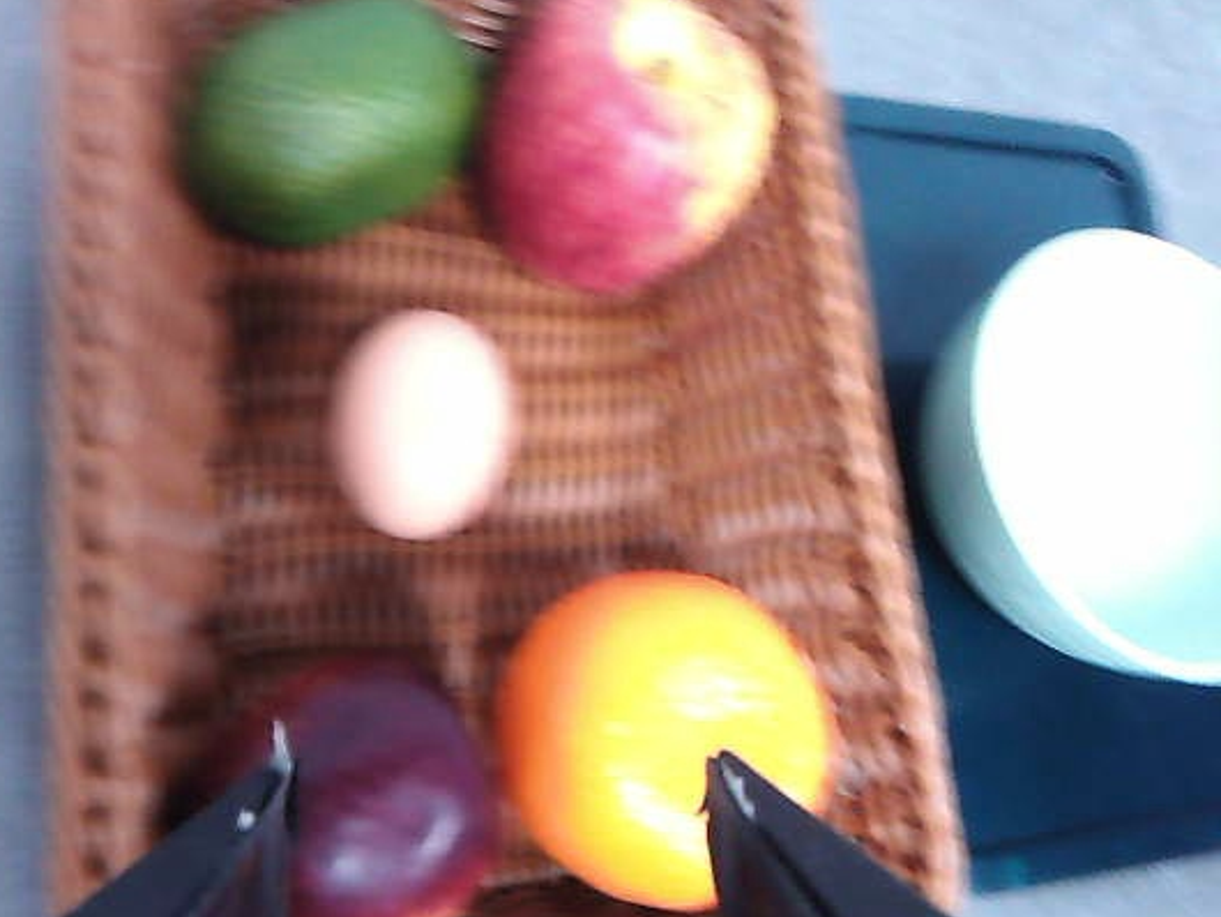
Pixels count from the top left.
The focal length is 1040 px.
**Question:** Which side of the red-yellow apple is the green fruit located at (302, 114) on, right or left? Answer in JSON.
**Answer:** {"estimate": "left"}

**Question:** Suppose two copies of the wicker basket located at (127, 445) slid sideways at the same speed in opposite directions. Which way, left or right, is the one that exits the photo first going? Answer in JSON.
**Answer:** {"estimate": "left"}

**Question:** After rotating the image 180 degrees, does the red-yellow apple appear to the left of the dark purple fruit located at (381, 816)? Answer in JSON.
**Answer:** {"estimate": "yes"}

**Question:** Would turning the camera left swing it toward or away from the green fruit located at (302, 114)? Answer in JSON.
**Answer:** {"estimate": "toward"}

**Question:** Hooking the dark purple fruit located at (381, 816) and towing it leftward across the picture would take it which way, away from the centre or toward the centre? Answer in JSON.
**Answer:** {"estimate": "away from the centre"}

